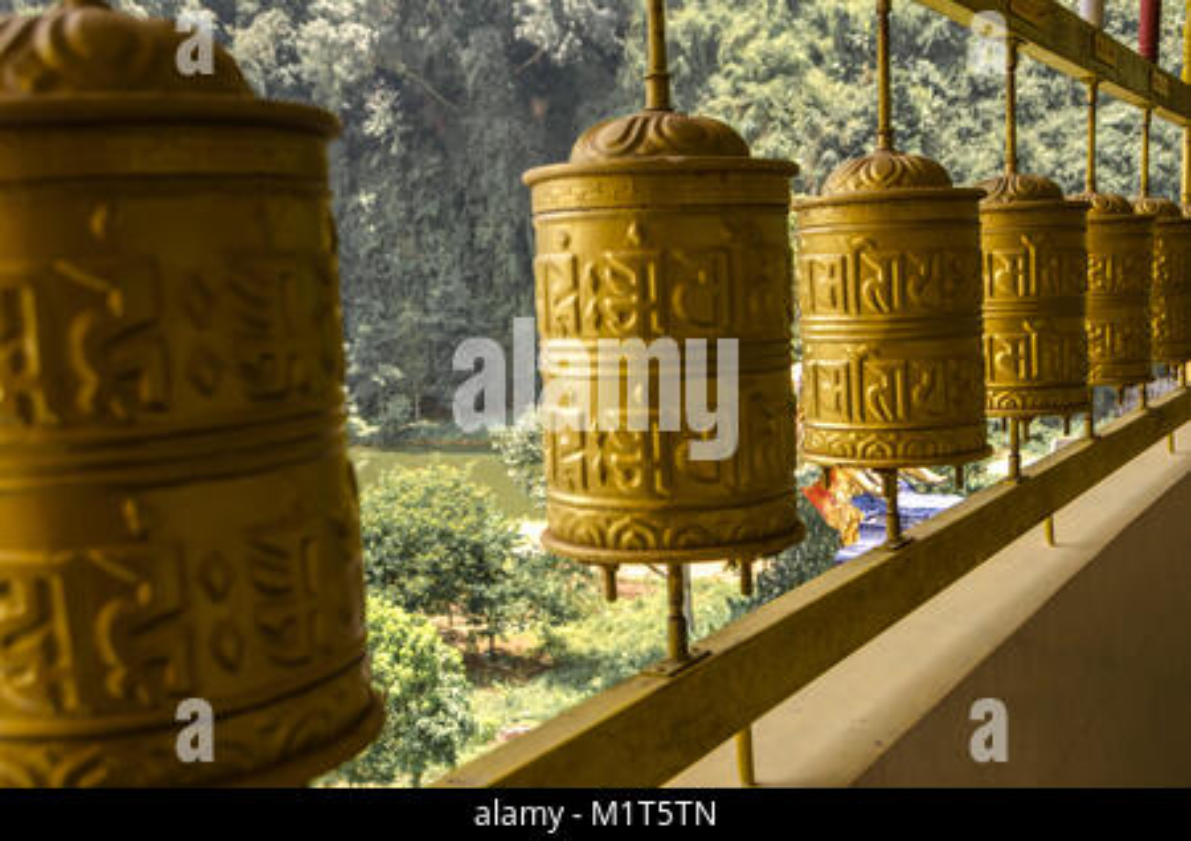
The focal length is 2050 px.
the brass cylinder seen at <676, 286>, width

0.24 meters

From where this photo was taken, how far away is the prayer wheel lid seen at <660, 149>?

2.02 meters

Compute the real length of the prayer wheel cap seen at <660, 138>.

0.17 meters

Tell me how far it is between the brass cylinder seen at <676, 286> and the prayer wheel lid seen at <660, 149>.

0.14 meters

Depth of the vertical metal rod seen at <1012, 104> from the viewer?

3.46 meters

